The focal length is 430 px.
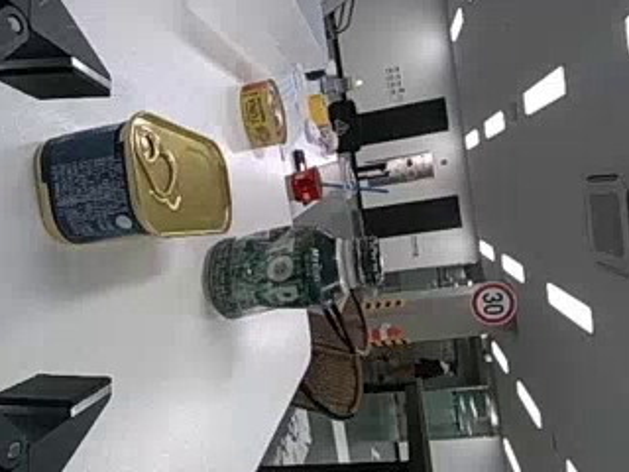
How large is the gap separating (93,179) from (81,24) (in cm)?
11.4

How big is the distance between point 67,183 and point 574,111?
4.738 metres

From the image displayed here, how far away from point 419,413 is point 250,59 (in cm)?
122.9

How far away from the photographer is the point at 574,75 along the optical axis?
3916 millimetres

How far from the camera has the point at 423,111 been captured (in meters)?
8.953

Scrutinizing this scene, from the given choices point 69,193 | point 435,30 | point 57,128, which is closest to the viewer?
point 69,193

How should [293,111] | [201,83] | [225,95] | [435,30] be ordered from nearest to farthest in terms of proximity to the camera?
[201,83]
[225,95]
[293,111]
[435,30]

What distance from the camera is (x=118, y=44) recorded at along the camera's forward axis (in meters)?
0.261

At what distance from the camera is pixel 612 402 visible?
4.068 metres

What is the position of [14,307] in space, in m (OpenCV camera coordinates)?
(-0.120, 0.029, 0.168)

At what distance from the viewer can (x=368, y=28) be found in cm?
885.3

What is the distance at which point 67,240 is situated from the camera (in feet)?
0.622

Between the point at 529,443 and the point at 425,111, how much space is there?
6390 mm

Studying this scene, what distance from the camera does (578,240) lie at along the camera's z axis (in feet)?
14.164

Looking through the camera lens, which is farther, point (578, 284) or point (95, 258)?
point (578, 284)

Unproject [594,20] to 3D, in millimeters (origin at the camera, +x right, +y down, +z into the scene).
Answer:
(2285, -1761, 3479)

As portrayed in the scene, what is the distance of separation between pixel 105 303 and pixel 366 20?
980.0cm

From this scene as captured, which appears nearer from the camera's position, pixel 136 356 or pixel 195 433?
pixel 136 356

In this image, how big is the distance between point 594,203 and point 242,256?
4435mm

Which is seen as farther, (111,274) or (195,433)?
(195,433)

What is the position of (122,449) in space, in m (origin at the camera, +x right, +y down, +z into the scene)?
(-0.099, 0.110, 0.218)

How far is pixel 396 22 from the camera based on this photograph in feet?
28.595

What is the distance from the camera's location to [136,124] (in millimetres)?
179
